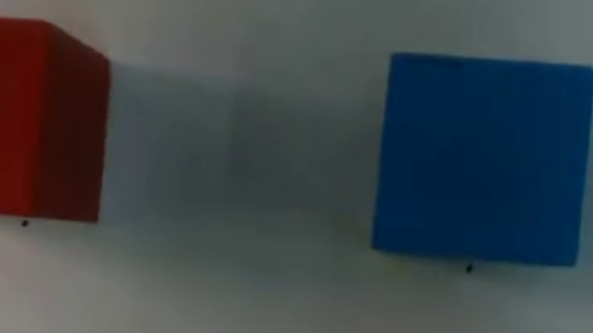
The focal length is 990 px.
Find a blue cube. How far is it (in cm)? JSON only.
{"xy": [484, 159], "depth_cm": 24.1}
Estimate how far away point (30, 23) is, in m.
0.250
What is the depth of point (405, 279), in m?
0.293
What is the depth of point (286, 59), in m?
0.296
